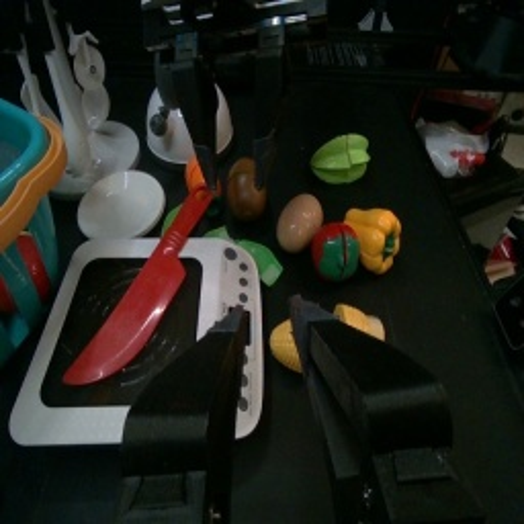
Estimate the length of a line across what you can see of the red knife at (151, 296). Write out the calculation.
Physical size ~ 3.8 cm
Opposite edges: (132, 283), (166, 306)
Size in the image = sqrt((166 - 132)**2 + (306 - 283)**2) = 41 px
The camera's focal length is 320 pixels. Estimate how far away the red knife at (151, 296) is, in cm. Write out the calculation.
Depth = focal length * physical size / size in the image = 320 * 3.8 / 41 = 29.7 cm
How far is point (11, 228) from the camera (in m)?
0.22
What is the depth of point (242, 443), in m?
0.26
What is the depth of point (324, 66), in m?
0.63
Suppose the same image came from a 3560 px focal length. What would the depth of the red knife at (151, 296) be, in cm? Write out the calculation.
Depth = focal length * physical size / size in the image = 3560 * 3.8 / 41 = 330.0 cm
